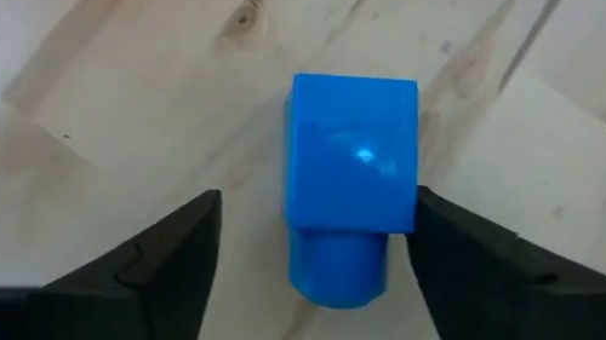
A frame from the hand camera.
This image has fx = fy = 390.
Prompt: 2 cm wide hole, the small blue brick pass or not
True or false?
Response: false

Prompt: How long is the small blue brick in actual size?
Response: approx. 5.7 cm

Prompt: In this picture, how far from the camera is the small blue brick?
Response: approx. 9.6 cm

